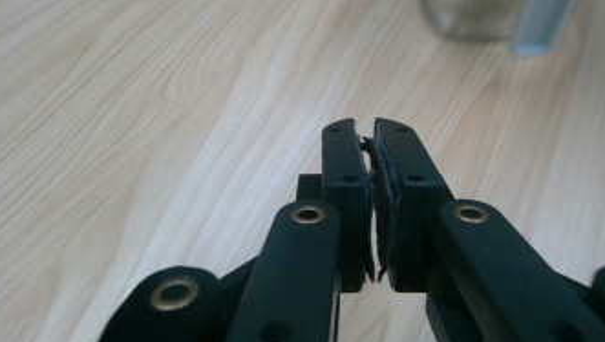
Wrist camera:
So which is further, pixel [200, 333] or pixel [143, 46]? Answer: pixel [143, 46]
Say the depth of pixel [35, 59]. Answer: 24.4 centimetres
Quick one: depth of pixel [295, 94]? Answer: 21.6 centimetres
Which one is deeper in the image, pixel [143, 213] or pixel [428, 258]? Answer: pixel [143, 213]
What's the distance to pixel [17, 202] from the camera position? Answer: 19.3 centimetres
